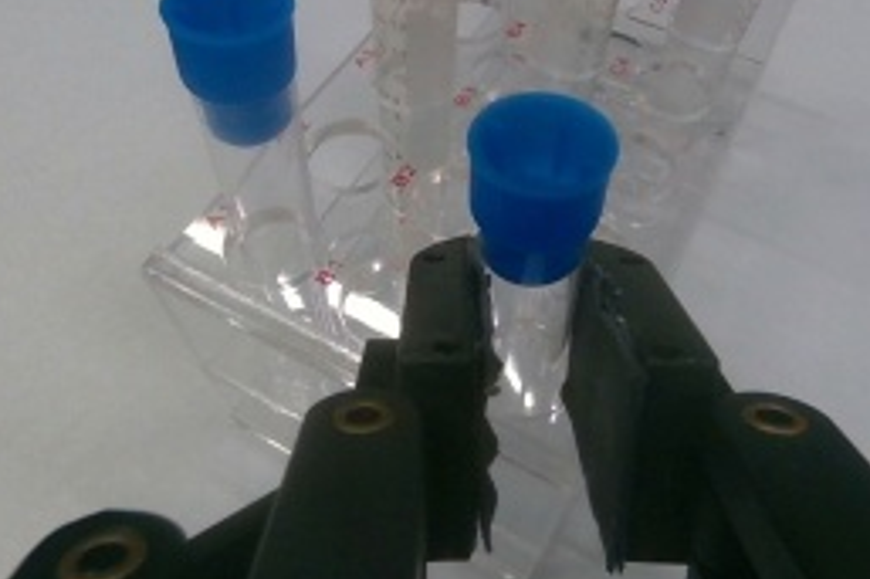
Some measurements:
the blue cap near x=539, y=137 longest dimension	19 mm
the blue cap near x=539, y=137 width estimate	12 mm
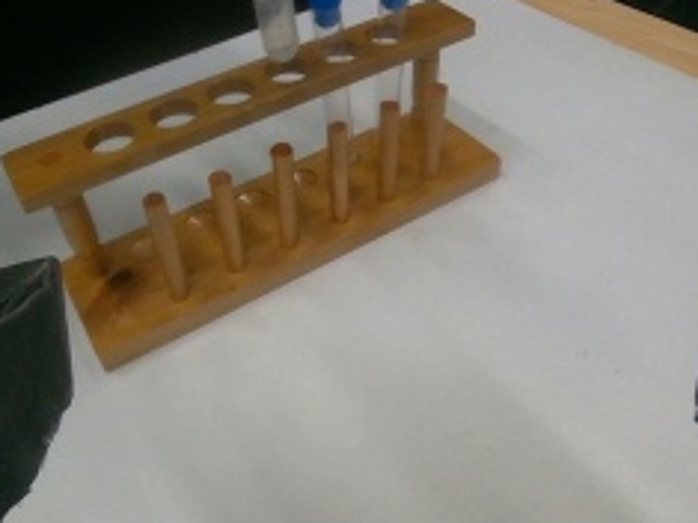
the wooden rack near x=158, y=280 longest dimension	197 mm
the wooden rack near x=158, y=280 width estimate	104 mm
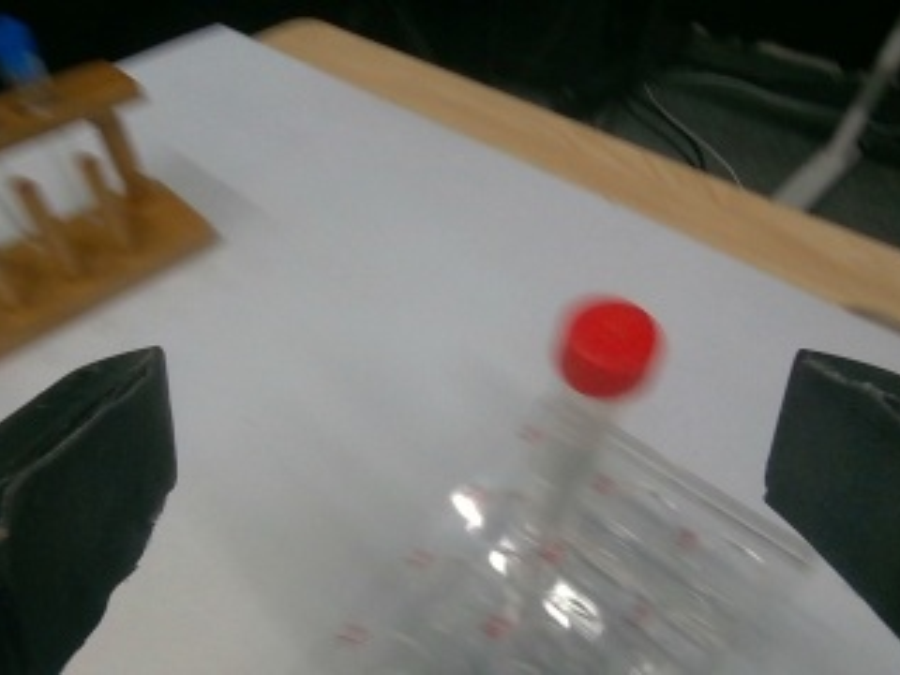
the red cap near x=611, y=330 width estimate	17 mm
